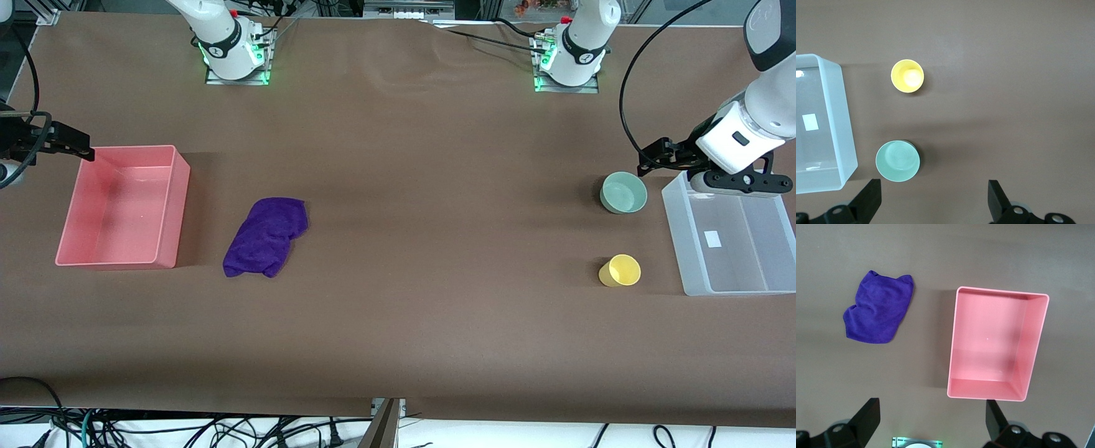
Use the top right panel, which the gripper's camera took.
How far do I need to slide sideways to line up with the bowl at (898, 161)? left: 132 millimetres
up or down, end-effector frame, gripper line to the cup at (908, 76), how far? up: 134 millimetres
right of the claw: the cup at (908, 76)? no
